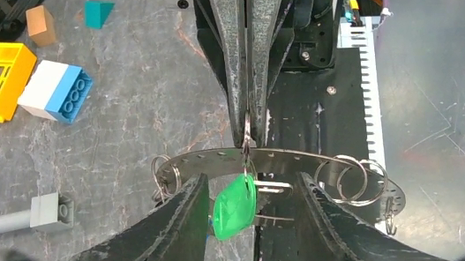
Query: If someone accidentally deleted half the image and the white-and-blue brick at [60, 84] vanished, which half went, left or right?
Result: Left
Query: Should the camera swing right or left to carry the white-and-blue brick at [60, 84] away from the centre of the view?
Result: Right
